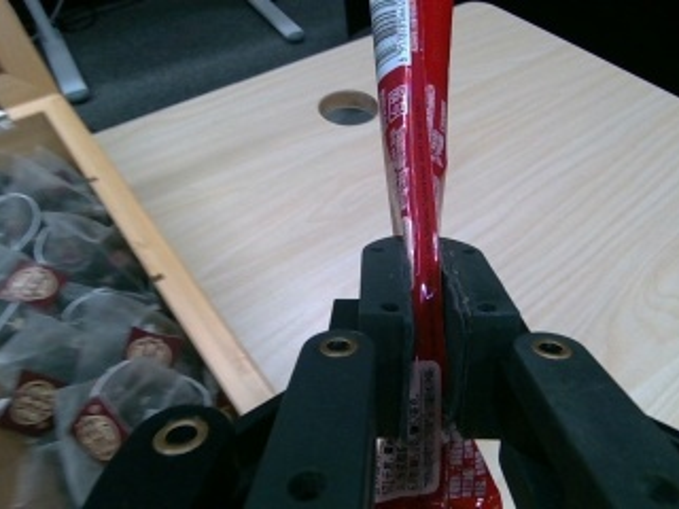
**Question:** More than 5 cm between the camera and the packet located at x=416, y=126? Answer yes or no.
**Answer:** Yes.

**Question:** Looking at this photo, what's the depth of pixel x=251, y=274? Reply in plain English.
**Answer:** Close to 27.4 cm.

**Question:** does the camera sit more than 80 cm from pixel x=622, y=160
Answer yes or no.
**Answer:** No.

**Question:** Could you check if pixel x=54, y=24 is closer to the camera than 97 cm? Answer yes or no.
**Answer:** No.

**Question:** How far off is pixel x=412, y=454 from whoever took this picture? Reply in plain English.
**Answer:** Somewhere near 8.4 cm.

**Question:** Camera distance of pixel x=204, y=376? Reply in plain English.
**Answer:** Around 17.6 cm.

